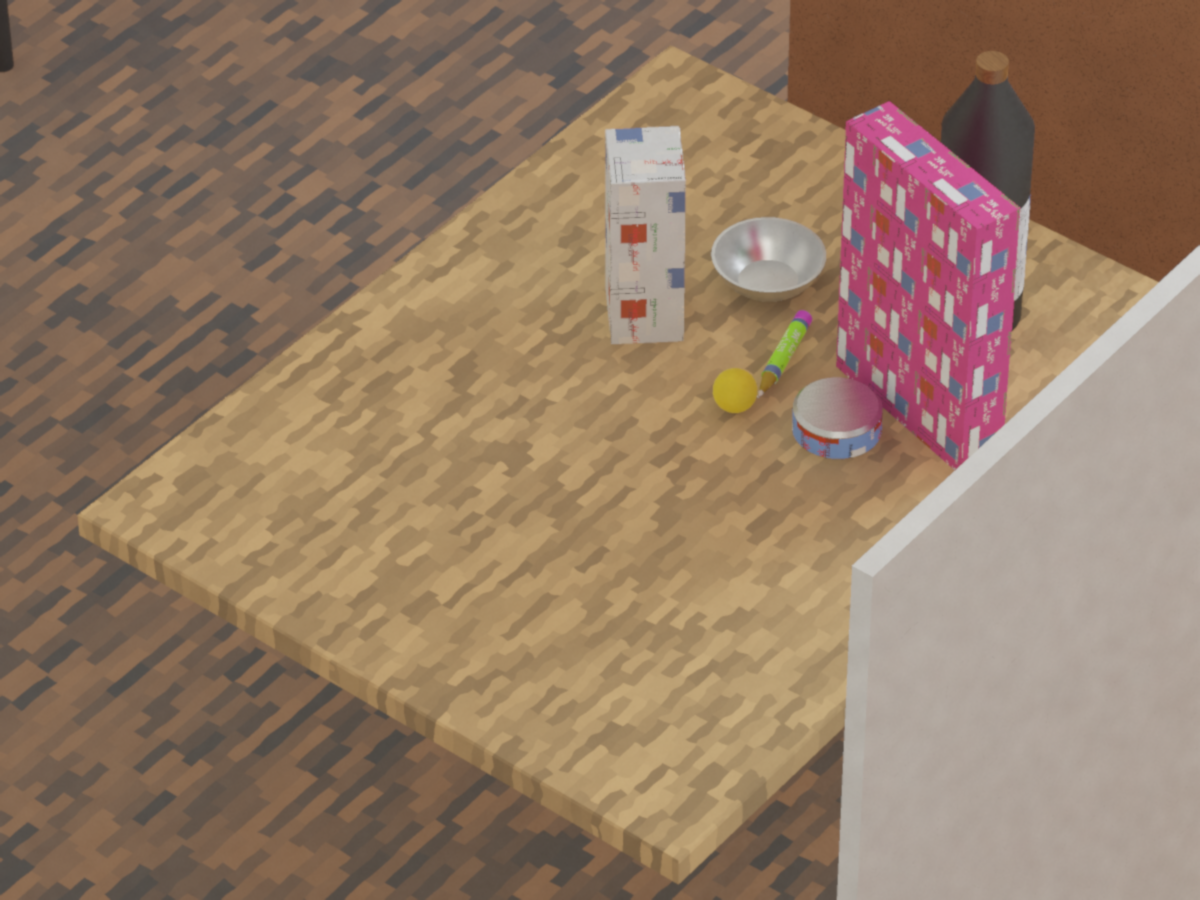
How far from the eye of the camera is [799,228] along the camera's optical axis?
4885 mm

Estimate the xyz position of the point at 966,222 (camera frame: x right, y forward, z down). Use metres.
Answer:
(0.330, 4.476, -0.205)

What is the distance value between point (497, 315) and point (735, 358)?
23.9 cm

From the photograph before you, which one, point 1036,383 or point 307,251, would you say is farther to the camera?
point 307,251

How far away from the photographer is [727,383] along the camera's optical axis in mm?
4711

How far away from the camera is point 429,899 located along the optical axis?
5157mm

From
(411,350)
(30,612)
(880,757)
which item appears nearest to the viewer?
(880,757)

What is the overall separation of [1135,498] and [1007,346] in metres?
0.37

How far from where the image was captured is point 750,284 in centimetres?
486.9

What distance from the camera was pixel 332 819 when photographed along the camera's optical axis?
5.24m

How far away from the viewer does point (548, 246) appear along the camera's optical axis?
16.136ft

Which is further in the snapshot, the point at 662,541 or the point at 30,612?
the point at 30,612

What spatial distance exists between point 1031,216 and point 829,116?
26.7cm

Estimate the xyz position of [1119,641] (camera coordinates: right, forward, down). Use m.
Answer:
(0.457, 4.379, 0.169)

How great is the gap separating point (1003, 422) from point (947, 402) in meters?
0.06

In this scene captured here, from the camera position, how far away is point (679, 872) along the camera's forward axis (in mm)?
4324

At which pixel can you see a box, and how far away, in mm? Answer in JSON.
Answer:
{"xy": [645, 234], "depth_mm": 4718}

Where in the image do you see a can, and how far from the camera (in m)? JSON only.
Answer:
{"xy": [837, 418], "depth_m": 4.680}

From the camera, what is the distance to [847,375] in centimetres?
477.4
